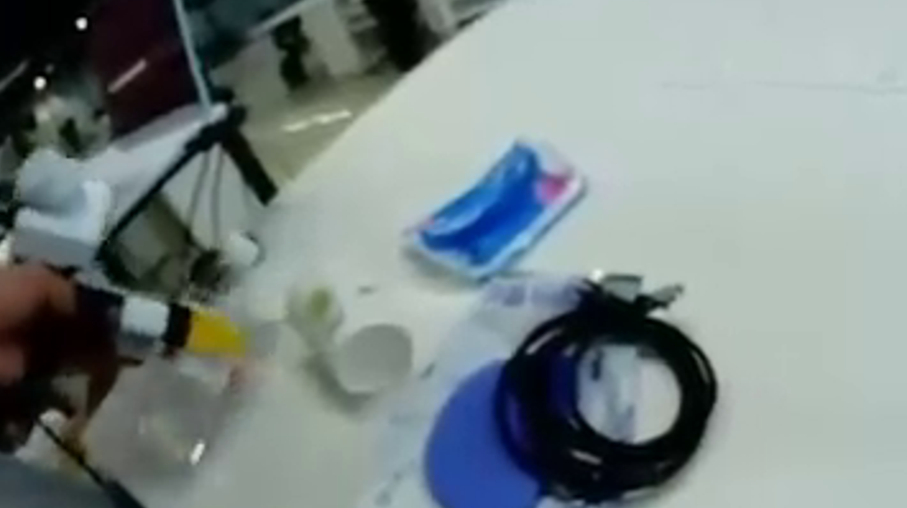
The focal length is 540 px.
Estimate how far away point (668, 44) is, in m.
0.60
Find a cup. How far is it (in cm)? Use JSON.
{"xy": [353, 343], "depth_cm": 31.3}
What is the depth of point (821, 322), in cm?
26.2
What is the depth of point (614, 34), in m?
0.68
